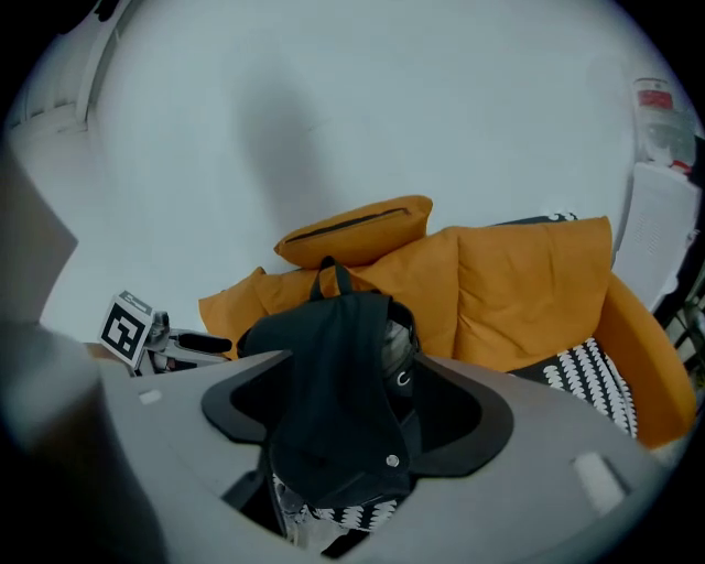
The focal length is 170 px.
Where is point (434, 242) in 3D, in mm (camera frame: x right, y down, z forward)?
(145, -63, 272)

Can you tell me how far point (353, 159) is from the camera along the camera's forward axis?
35.9cm

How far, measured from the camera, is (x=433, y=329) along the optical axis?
1.069 feet

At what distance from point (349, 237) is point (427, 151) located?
285 mm

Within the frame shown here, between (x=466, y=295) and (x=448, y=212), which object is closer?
(x=466, y=295)

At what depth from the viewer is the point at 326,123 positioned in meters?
0.314

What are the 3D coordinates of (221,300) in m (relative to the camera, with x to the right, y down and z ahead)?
(-0.532, 0.089, 0.578)

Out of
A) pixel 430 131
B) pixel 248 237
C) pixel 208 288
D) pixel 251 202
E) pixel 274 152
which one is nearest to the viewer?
pixel 430 131

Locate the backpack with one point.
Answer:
[332, 375]

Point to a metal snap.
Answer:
(389, 461)

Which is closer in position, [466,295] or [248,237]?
[466,295]

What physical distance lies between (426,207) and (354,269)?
7.57 inches

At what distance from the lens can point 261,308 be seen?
45.4cm

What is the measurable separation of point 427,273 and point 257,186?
0.520m

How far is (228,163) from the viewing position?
15.21 inches

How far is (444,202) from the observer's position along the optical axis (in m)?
0.378

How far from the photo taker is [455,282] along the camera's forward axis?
0.944 ft

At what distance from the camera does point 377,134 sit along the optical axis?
31.6 centimetres

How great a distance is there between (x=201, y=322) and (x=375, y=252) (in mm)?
980
